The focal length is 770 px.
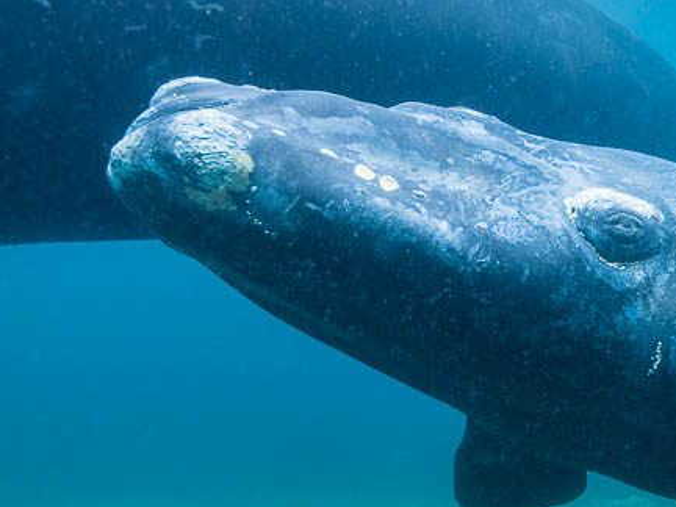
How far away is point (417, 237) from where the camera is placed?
133 inches

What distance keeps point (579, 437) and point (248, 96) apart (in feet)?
8.09

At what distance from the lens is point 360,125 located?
12.2ft

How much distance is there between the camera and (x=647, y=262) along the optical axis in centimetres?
375

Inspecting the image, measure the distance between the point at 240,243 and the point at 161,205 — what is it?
0.35 metres

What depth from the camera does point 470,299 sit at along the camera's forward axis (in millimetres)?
3487

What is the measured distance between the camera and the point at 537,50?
21.9ft

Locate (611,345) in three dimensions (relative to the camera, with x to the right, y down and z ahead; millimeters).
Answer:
(1362, 455, 3653)

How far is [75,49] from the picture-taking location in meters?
4.92

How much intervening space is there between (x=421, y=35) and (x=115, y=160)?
3217 mm

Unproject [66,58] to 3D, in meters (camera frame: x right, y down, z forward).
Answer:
(-1.49, -1.10, 4.91)

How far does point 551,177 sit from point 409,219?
0.96 metres

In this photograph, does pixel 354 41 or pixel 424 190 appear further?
pixel 354 41

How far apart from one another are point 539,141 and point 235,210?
1.84 metres

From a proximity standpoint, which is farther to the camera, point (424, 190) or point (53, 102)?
point (53, 102)

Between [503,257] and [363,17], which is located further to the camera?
[363,17]

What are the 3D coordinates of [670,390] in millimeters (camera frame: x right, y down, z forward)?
(1698, 699, 3677)

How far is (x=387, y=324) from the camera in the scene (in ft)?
11.8

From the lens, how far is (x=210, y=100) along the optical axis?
3772 mm

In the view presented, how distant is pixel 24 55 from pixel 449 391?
303 centimetres

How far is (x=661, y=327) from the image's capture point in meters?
3.66
